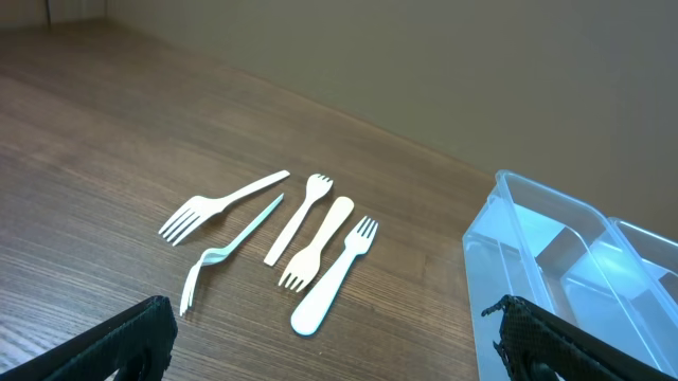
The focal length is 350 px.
1. Suppose the robot is aiming for the white fork at (x=201, y=206) but is positioned above the thin white handle at (x=309, y=313) by mistake. To fix this, should it move left or right?
left
2. Looking at this photo's reflection in a mirror, which side of the picture is the white fork at (x=201, y=206) on, left or right?
right
3. If you read the image row by row starting at the top edge, which of the white fork at (x=201, y=206) or the thin white handle at (x=309, y=313) comes up first?
the white fork
